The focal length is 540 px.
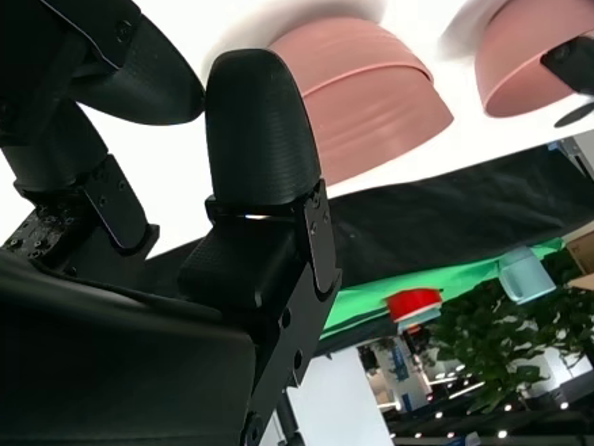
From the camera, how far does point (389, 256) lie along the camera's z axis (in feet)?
2.91

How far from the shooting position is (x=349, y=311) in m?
1.00

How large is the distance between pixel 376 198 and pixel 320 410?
107.1 cm

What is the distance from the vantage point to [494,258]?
0.93 metres

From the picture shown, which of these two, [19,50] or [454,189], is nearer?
[19,50]

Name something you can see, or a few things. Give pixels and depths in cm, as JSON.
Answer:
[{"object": "gripped bowl", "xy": [544, 45], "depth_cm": 34.5}]

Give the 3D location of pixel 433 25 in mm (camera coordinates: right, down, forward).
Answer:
(98, -143, 383)

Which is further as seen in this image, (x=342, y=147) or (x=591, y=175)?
(x=591, y=175)

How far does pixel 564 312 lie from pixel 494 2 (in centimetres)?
302.4

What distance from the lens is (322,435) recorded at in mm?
1741

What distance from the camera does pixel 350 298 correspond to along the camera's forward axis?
92.4cm

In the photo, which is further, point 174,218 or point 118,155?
point 174,218

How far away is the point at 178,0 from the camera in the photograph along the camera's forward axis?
26.0cm

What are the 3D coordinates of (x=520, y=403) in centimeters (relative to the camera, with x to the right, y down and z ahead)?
(163.7, 132.5, 406.3)

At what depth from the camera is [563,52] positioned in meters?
0.36

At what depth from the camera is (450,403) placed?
4203mm

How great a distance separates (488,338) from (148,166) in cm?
300.7

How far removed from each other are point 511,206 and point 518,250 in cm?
7.7
